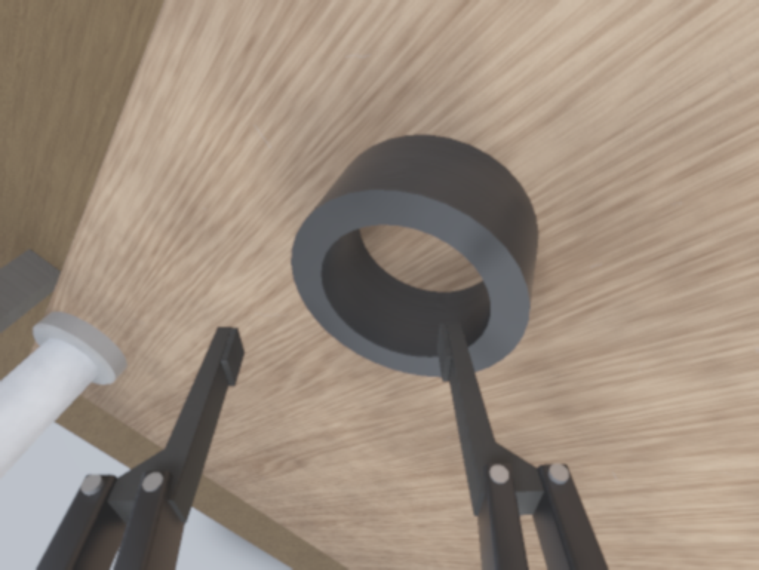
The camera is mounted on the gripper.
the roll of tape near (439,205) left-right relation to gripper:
right
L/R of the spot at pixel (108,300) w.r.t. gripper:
left
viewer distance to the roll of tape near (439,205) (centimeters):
15
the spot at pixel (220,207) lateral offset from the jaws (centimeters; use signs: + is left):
+8
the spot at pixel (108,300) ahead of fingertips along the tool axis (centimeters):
18
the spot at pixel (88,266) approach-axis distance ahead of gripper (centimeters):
18
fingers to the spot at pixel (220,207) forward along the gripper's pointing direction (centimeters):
12
